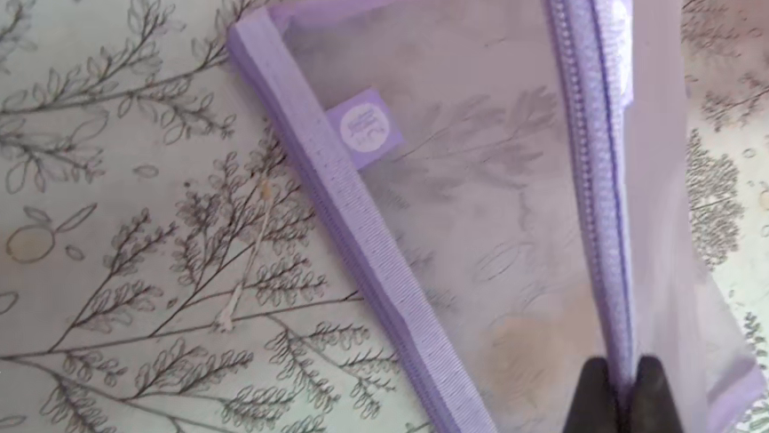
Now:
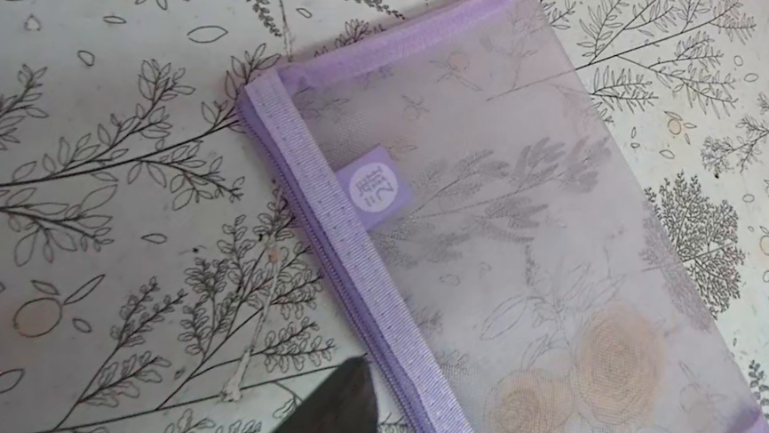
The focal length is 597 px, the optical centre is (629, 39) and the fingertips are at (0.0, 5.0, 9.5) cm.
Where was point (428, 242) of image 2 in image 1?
[421, 185]
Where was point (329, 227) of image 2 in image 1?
[320, 165]
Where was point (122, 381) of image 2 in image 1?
[116, 308]
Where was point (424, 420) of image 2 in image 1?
[415, 355]
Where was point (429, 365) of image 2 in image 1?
[420, 304]
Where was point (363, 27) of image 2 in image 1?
out of view
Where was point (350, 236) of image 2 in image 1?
[341, 175]
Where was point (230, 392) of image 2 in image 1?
[222, 323]
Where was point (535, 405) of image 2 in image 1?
[527, 347]
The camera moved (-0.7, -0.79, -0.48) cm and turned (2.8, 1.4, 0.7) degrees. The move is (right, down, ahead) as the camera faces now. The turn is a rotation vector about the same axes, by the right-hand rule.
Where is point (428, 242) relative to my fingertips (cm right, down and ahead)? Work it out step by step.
Match in image 1: (421, 185)
Lens distortion: small
Corrected for the turn = (421, 185) rotated by (-2.8, -1.4, -0.7) degrees = (404, 220)
Shift in x = 404 - 428 = -24 px
Pixels from centre = 404 - 629 = -225 px
Depth = (focal length × move right - pixels from centre × move ahead) / shift = (597 × (-0.7) - (-225) × (-0.48)) / (-24) = (-417.9 - 108) / (-24) = -525.9 / (-24) = 21.9 cm
Right of the camera ≈ -7.4 cm
Down from the camera ≈ 6.9 cm
From the fingertips = (right, down, depth) - fingertips = (-7.4, 6.9, 21.9) - (0.0, 5.0, 9.5) = (-7.4, 1.9, 12.4) cm
Would the fingertips close on that exact spot? no
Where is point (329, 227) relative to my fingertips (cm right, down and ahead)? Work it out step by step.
Match in image 1: (320, 165)
Lens distortion: small
Corrected for the turn = (320, 165) rotated by (-2.8, -1.4, -0.7) degrees = (299, 202)
Shift in x = 299 - 329 = -30 px
Pixels from centre = 299 - 629 = -330 px
Depth = (focal length × move right - pixels from centre × move ahead) / shift = (597 × (-0.7) - (-330) × (-0.48)) / (-30) = (-417.9 - 158.4) / (-30) = -576.3 / (-30) = 19.2 cm
Right of the camera ≈ -9.6 cm
Down from the camera ≈ 5.6 cm
From the fingertips = (right, down, depth) - fingertips = (-9.6, 5.6, 19.2) - (0.0, 5.0, 9.5) = (-9.6, 0.6, 9.7) cm
Would the fingertips close on that exact spot? no
